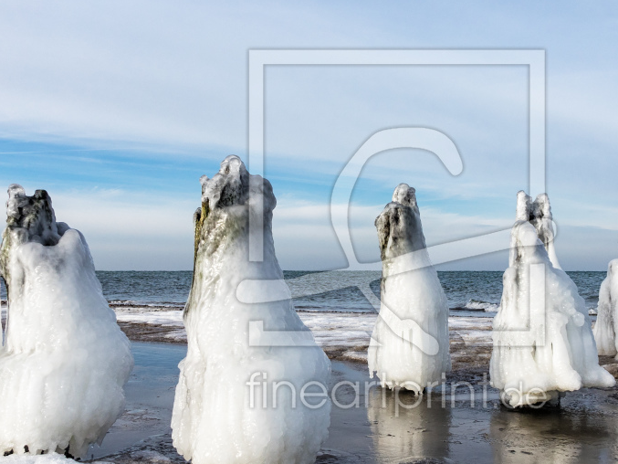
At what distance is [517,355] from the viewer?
30.8 feet

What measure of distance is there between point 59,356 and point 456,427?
16.3 ft

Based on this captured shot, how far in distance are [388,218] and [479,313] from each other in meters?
24.0

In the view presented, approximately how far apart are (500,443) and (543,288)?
2602mm

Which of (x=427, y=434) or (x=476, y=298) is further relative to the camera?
(x=476, y=298)

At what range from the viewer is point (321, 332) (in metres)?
20.9

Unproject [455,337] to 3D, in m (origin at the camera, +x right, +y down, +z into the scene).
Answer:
(4.28, 3.08, 18.76)

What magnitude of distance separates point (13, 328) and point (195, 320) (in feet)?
7.29

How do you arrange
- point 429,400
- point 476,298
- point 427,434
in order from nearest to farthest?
point 427,434 → point 429,400 → point 476,298

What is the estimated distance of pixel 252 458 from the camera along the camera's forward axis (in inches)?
227

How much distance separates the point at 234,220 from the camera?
6231mm

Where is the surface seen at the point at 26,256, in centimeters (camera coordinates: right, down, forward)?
(-285, 25, 721)

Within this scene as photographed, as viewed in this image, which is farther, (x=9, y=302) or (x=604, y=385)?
(x=604, y=385)

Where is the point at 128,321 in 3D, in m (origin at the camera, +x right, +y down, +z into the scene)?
(-6.66, 3.36, 25.86)

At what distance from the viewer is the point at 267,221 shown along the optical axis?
650 centimetres

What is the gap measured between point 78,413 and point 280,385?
2.36 metres

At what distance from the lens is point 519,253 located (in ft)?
31.5

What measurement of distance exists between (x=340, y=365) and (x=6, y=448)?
8.34m

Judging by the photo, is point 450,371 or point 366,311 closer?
point 450,371

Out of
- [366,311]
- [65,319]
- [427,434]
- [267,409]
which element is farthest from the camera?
[366,311]

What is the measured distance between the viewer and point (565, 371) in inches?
350

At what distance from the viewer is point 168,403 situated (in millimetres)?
10674

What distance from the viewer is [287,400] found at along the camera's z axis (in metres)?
5.84
